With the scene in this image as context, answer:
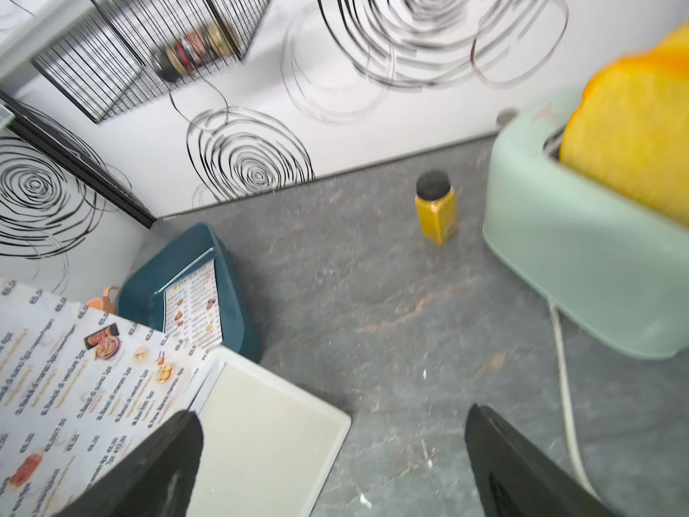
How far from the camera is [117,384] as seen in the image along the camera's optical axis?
8.58 inches

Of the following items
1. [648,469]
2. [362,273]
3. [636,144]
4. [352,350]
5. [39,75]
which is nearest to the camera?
[636,144]

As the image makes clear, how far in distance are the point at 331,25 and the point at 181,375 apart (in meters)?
0.499

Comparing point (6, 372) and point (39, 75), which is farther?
point (39, 75)

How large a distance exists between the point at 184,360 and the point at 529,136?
1.244ft

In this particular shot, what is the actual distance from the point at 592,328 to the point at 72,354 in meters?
0.480

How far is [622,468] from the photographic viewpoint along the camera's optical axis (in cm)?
27.8

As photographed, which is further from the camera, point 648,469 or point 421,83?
point 421,83

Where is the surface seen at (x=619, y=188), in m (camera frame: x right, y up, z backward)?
(0.222, 0.053, -0.243)

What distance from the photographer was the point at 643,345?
0.945 feet

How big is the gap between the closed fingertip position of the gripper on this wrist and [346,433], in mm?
321

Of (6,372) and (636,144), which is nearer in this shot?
(6,372)

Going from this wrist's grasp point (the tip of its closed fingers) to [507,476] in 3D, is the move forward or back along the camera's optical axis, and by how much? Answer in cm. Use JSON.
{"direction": "back", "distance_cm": 1.9}

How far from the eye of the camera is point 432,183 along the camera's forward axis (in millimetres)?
388

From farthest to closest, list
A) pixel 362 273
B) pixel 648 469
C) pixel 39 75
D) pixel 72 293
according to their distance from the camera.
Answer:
pixel 72 293, pixel 39 75, pixel 362 273, pixel 648 469

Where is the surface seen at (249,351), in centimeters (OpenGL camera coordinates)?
(-14.8, -13.4, -44.2)

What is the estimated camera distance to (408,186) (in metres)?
0.546

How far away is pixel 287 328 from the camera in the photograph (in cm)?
48.7

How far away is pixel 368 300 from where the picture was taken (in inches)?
18.09

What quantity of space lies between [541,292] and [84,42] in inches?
31.82

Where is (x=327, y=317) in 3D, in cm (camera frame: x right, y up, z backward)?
(-2.9, -9.0, -47.0)

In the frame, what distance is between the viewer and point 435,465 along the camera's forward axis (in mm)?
327

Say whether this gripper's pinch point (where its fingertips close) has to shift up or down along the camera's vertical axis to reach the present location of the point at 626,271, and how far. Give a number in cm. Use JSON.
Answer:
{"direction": "up", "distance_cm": 4.0}

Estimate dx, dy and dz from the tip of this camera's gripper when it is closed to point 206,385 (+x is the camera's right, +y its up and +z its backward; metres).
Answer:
(-0.118, -0.053, -0.154)

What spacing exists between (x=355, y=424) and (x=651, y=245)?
1.098 feet

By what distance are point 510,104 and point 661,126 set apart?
363 mm

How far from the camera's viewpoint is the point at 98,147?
712 mm
